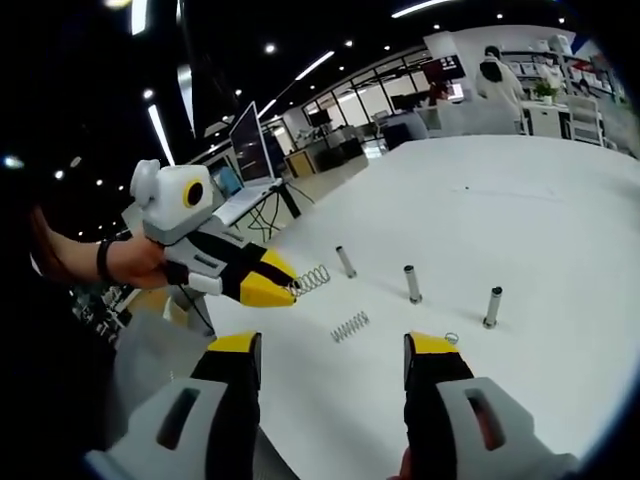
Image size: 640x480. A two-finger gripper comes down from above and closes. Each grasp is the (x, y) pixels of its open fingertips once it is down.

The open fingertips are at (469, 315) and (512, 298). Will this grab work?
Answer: Yes

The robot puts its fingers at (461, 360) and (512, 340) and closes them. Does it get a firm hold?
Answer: No

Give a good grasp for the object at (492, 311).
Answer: [[481, 308], [503, 310]]

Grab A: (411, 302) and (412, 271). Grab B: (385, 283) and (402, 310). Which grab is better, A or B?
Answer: A

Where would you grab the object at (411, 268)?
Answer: [[402, 287], [424, 284]]

